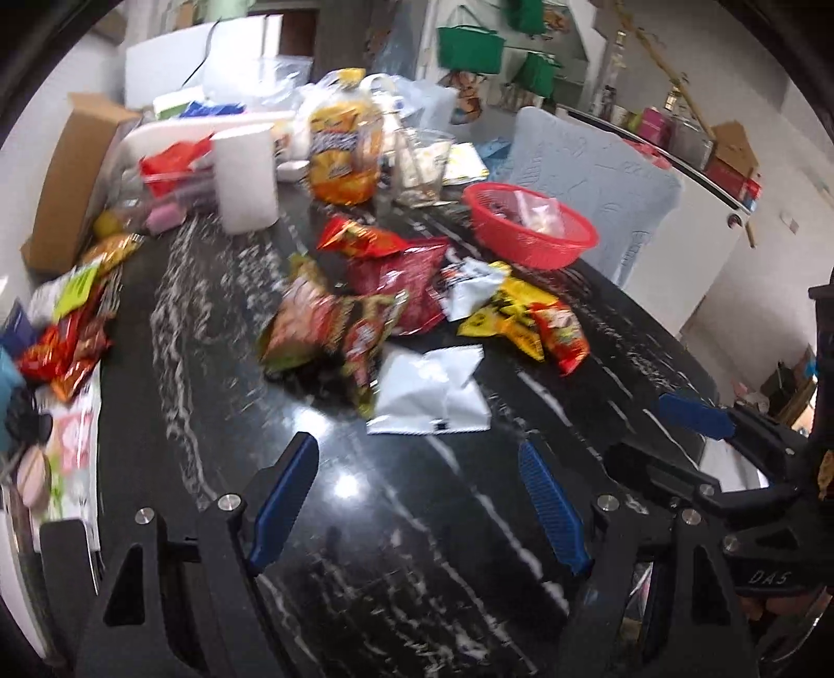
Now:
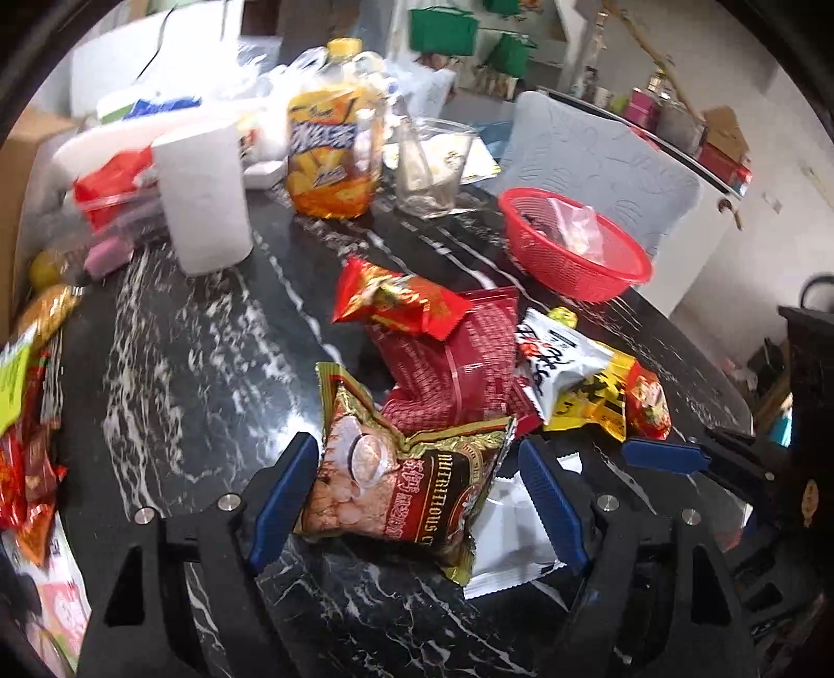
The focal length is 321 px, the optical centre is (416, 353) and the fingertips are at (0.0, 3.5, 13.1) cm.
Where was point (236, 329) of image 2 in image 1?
[257, 264]
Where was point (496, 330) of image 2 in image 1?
[423, 258]
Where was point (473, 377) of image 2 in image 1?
[395, 278]
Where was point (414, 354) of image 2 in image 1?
[365, 271]
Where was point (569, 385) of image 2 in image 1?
[482, 302]
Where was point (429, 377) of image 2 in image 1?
[372, 283]
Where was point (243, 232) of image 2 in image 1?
[272, 207]
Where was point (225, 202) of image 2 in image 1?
[260, 184]
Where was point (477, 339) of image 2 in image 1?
[408, 262]
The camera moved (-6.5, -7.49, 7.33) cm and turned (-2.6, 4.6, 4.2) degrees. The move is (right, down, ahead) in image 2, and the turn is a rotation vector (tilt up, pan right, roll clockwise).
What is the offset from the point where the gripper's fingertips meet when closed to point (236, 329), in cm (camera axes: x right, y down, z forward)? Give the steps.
Match in image 1: (257, 264)
Lens distortion: too large to triangulate
Depth ≈ 20.3 cm
Right of the camera ≈ -12.8 cm
Down from the camera ≈ -1.7 cm
Offset = (right, down, depth) − fingertips = (-12.8, -1.7, 20.3) − (0.0, 3.5, 13.1) = (-12.8, -5.2, 7.2) cm
Would closing now pinch that exact spot? no
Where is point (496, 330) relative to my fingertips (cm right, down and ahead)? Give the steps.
Match in image 1: (423, 258)
Lens distortion: small
Corrected for the turn = (423, 258) rotated by (2.6, -4.6, -4.2) degrees = (389, 242)
Parallax in x = 389 − 496 = -107 px
Pixels from centre = 389 − 416 = -27 px
Depth = (focal length × move right − pixels from centre × move ahead) ÷ parallax = (321 × (-6.5) − (-27) × 7.33) ÷ (-107) = (-2086.5 − (-197.91)) ÷ (-107) = -1888.59 ÷ (-107) = 17.7 cm
Right of the camera = (x − centre x) × depth ÷ focal length = (496 − 416) × 17.7 ÷ 321 = 4.4 cm
Down from the camera = (y − centre y) × depth ÷ focal length = (330 − 353) × 17.7 ÷ 321 = -1.3 cm
Offset = (right, down, depth) − fingertips = (4.4, -1.3, 17.7) − (0.0, 3.5, 13.1) = (4.4, -4.8, 4.6) cm
Would closing now pinch that exact spot? no
